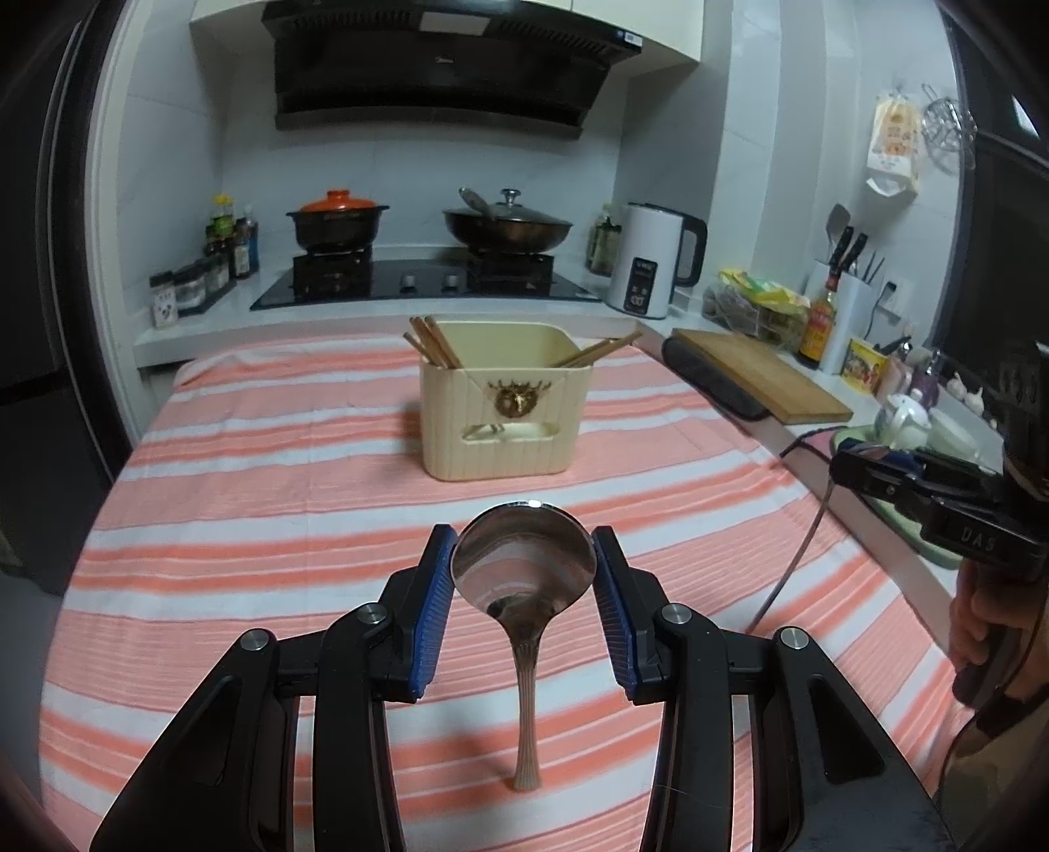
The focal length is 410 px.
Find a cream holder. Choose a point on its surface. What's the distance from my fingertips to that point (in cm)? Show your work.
Where the fingertips would meet: at (520, 539), depth: about 13.1 cm
Cream holder: at (505, 419), depth: about 37.8 cm
Ahead = object depth - fingertip depth = 37.8 - 13.1 = 24.7 cm
Right of the fingertips: about -1.4 cm
Down from the fingertips: about -4.8 cm
Distance = sqrt(ahead^2 + right^2 + down^2) = sqrt(24.7^2 + (-1.4)^2 + (-4.8)^2) = 25.2 cm
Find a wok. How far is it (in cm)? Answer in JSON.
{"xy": [508, 226], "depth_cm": 79.7}
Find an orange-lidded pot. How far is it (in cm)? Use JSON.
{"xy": [337, 219], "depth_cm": 72.3}
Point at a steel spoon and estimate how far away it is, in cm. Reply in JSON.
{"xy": [522, 558], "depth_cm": 10.5}
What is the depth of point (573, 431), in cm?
41.3
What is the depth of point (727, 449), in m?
0.50
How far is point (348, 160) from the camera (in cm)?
90.0
